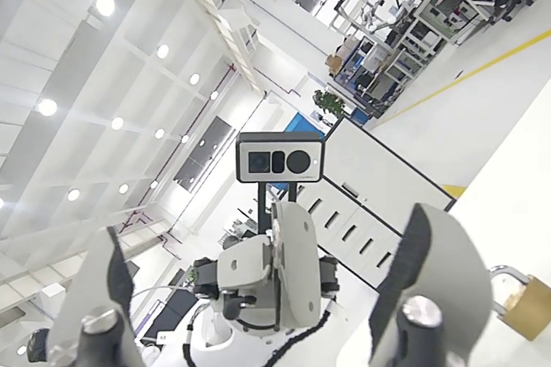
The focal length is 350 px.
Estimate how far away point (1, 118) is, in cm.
355.2
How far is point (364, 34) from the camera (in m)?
5.743
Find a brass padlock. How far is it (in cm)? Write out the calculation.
Location: (533, 307)
Opposite edges: (502, 321), (533, 277)
Span in pixels = √((533 - 502)² + (321 - 277)²) = 54 px
Physical span ≈ 4.4 cm
Depth = focal length × physical span / span in pixels = 350 × 4.4 / 54 = 28.5 cm
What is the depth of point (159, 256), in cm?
722.8
